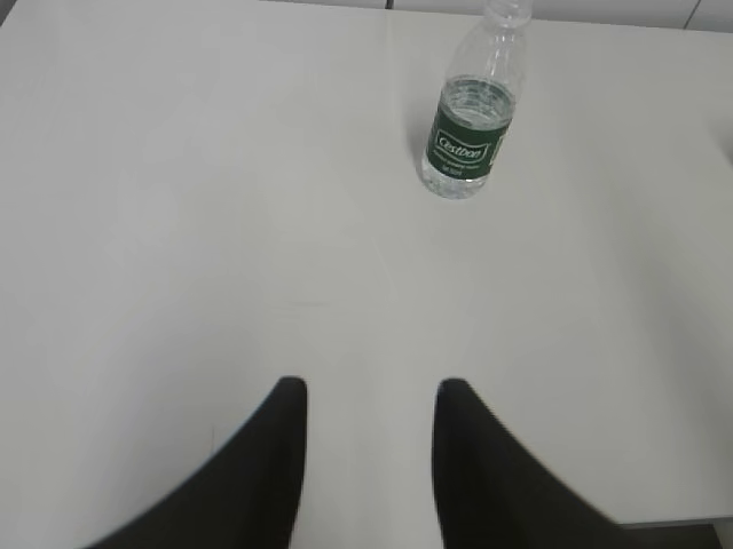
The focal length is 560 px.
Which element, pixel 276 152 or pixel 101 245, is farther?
pixel 276 152

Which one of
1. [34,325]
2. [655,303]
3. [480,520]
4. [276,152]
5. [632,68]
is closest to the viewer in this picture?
[480,520]

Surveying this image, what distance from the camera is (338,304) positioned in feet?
1.324

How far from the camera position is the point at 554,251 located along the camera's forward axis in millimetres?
454

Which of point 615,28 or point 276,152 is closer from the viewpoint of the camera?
point 276,152

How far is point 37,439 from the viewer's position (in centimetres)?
32.8

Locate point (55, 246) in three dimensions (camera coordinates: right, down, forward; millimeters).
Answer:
(-227, -7, 414)

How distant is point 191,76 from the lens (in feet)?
1.825

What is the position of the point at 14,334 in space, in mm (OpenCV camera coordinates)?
(-228, 51, 368)

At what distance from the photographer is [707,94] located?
61.2 centimetres

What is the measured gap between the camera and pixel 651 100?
59.7 centimetres

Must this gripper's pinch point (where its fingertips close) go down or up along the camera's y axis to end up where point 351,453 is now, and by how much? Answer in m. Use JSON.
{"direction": "down", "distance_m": 0.083}

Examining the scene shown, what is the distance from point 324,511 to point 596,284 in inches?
10.36

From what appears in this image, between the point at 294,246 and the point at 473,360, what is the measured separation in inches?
6.24

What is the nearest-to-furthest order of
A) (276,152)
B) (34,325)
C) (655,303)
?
(34,325) → (655,303) → (276,152)

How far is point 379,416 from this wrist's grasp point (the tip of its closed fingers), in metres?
0.244

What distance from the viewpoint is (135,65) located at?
0.558 m

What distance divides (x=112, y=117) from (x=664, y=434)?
0.502 m

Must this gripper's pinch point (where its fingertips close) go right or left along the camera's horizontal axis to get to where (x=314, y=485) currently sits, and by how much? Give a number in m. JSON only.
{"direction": "left", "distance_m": 0.033}

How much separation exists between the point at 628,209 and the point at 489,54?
19.9cm

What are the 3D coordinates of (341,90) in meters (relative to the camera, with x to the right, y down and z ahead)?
(-0.025, -0.165, 0.563)

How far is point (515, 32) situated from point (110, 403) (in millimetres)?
356

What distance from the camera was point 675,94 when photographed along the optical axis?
607 mm

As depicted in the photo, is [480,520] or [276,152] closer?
[480,520]

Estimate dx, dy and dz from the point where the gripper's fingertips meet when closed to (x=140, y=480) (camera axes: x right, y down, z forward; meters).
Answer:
(-0.130, 0.091, 0.199)

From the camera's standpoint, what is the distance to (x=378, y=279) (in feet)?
1.382

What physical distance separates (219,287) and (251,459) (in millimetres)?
332
